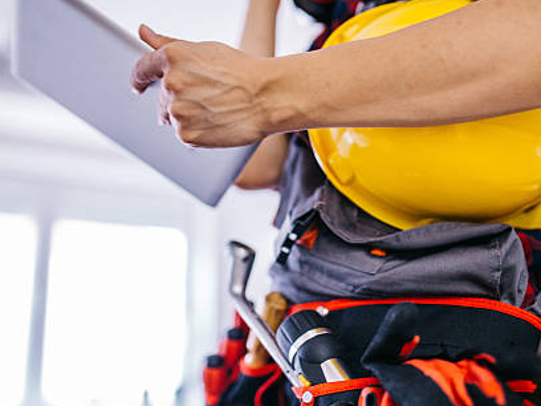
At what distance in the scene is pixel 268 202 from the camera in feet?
7.48

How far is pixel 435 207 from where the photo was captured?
1.85 feet

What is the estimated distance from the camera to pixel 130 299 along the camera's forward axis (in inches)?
143

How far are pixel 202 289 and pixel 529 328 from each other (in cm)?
342

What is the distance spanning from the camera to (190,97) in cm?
47

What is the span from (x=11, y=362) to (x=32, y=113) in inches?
53.3

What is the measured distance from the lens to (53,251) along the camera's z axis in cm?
369

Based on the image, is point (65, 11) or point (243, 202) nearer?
point (65, 11)

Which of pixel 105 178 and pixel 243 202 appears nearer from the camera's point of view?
pixel 243 202

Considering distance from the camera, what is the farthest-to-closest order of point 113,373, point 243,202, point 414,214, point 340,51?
point 113,373 > point 243,202 > point 414,214 > point 340,51

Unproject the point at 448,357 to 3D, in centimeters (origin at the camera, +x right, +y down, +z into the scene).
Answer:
(14, 12, 48)

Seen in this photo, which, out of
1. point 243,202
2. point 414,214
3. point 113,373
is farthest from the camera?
point 113,373

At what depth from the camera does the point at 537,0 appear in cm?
44

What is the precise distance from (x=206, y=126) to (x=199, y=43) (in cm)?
7

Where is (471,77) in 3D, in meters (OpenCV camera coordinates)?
(0.15, -0.09, 0.43)

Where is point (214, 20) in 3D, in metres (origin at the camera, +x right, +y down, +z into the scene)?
(-0.25, -0.82, 2.74)

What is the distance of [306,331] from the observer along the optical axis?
0.54 m

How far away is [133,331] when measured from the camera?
3.57 meters

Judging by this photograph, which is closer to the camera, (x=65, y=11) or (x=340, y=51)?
(x=340, y=51)

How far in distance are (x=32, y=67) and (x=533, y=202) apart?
582mm

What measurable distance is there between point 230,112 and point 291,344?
0.72ft

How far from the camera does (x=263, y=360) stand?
73 cm

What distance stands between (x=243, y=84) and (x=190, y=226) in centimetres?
360
